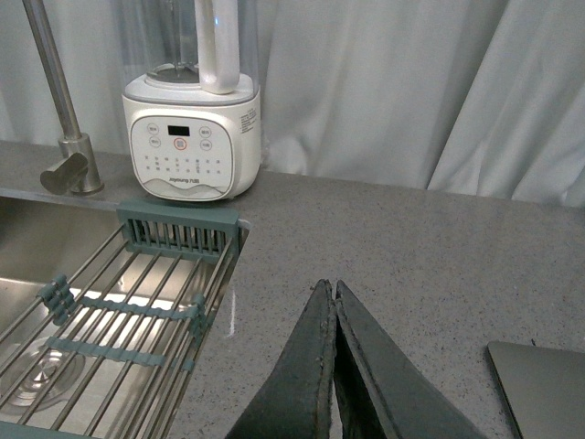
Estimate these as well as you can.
The sink at pixel <55, 257> sits 67.0 centimetres from the camera.
Point <385, 256> sits 51.6 centimetres from the camera.
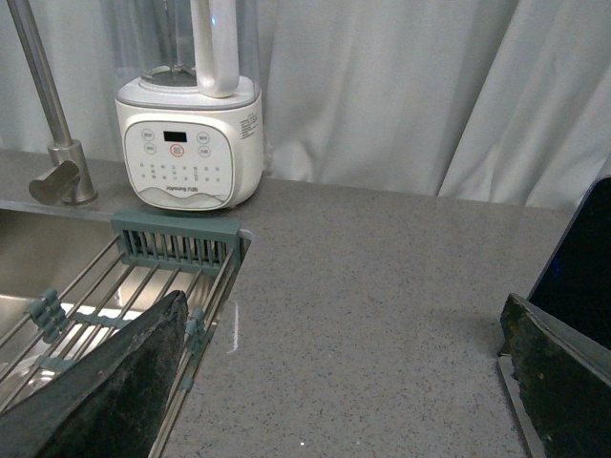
The steel tap at pixel <75, 170> sits 56.6 centimetres from the camera.
The sink at pixel <39, 258> sits 65.1 centimetres from the camera.
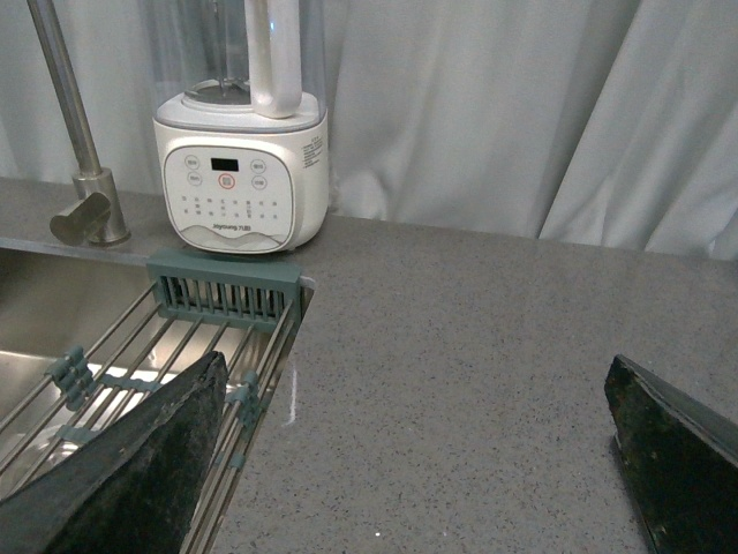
The white blender at pixel <241, 174> sits 51.0 centimetres from the camera.
Point <556, 453> sits 37.7 centimetres from the camera.
